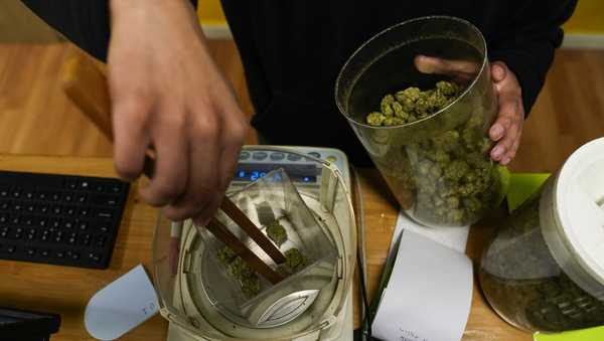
In this picture, how far from the camera is the scale display screen at pixel (267, 167)? Roughly is fine. Write numbers in words.
sixty-four centimetres
Can you estimate how long the scale display screen at pixel (267, 167) is? Roughly is fine. Write numbers in words.
nine centimetres
